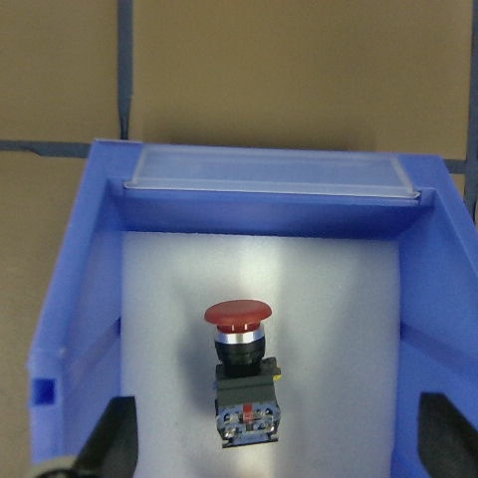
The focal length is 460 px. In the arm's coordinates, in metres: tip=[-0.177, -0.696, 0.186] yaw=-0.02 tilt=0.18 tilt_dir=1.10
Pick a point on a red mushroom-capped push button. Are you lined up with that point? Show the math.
Red mushroom-capped push button: at (233, 316)
Spot straight below the gripper: (249, 352)
Error right in the image ≈ -0.008 m
Error up in the image ≈ 0.021 m
Image right, in the arm's axes = (cos(yaw), sin(yaw)) = (cos(-0.02), sin(-0.02)) = (1.000, -0.020)
Image up, in the arm's axes = (-sin(yaw), cos(yaw)) = (0.020, 1.000)
Move = error right * image right + error up * image up = -0.008 * (1.000, -0.020) + 0.021 * (0.020, 1.000) = (-0.008, 0.021) m
Goal = tip + move = (-0.177, -0.696) + (-0.008, 0.021) = (-0.185, -0.675) m
Length of the move = sqrt((-0.008)^2 + 0.021^2) = 0.022 m
Lined up (within 0.02 m)? 0.022 >= 0.02, so no
